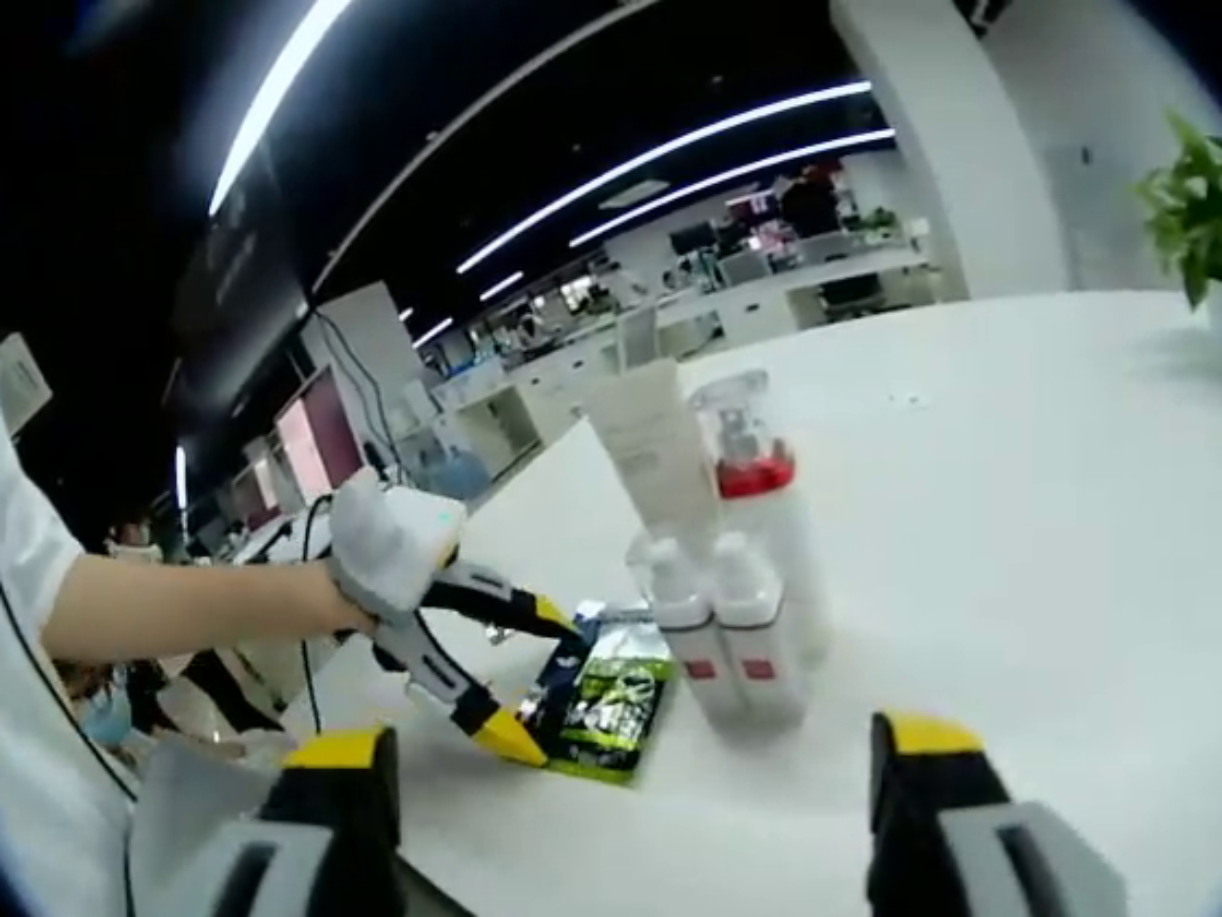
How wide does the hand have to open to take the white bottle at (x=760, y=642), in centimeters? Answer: 2.8
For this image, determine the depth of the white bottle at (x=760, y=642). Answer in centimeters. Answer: 19.2
